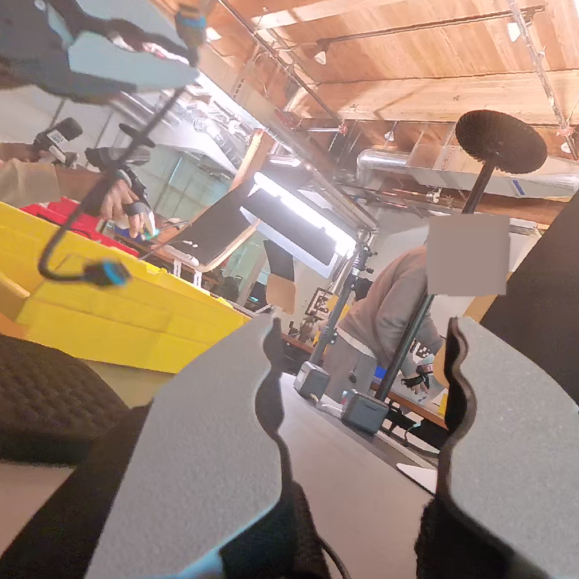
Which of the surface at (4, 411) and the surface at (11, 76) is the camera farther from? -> the surface at (11, 76)
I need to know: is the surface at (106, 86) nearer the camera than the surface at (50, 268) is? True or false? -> true
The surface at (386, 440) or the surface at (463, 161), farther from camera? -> the surface at (463, 161)
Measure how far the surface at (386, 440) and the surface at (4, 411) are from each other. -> about 0.680 m
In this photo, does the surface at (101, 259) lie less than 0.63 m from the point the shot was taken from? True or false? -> true
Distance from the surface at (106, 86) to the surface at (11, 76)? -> about 0.056 m
